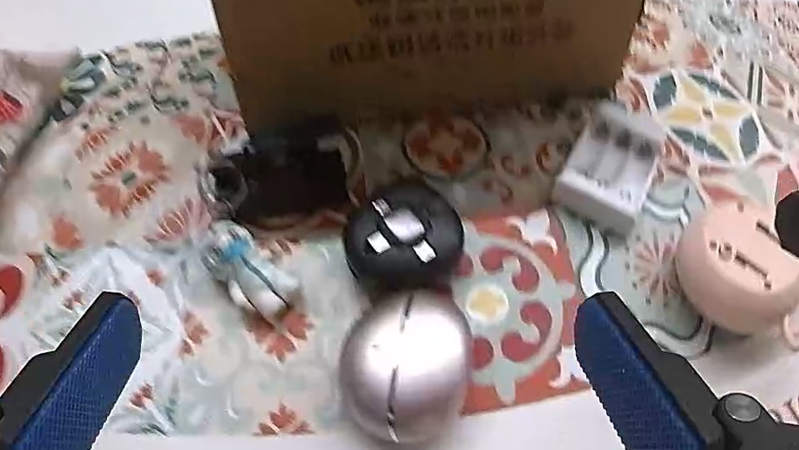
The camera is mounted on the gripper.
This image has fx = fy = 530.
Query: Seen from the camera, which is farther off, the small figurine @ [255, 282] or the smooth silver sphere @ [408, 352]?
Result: the small figurine
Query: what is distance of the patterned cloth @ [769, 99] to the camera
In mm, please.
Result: 300 mm
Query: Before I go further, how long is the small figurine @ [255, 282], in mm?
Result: 47 mm
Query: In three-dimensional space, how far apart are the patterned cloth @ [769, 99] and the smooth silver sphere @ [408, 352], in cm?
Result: 32.2 cm
